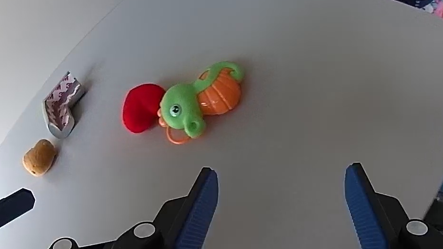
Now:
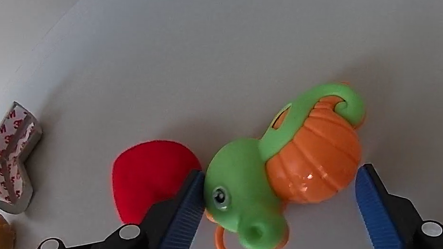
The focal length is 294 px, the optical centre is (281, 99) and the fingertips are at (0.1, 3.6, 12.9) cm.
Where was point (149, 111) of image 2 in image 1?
[149, 76]
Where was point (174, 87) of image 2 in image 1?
[163, 62]
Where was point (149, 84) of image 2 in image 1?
[151, 61]
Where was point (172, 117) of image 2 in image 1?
[161, 77]
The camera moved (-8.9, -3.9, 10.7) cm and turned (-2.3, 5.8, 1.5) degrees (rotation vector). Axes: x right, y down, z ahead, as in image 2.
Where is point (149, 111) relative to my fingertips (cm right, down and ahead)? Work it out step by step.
In image 1: (149, 76)
Lens distortion: too large to triangulate
Depth ~ 16.0 cm
Right of the camera ~ -7.7 cm
Down from the camera ~ 0.7 cm
Offset = (right, down, depth) - fingertips = (-7.7, 0.7, 16.0) - (0.1, 3.6, 12.9) = (-7.8, -2.9, 3.1) cm
Between the fingers? no
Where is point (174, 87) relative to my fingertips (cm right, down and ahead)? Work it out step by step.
In image 1: (163, 62)
Lens distortion: too large to triangulate
Depth ~ 16.6 cm
Right of the camera ~ -6.3 cm
Down from the camera ~ -0.7 cm
Offset = (right, down, depth) - fingertips = (-6.3, -0.7, 16.6) - (0.1, 3.6, 12.9) = (-6.4, -4.3, 3.7) cm
Between the fingers? no
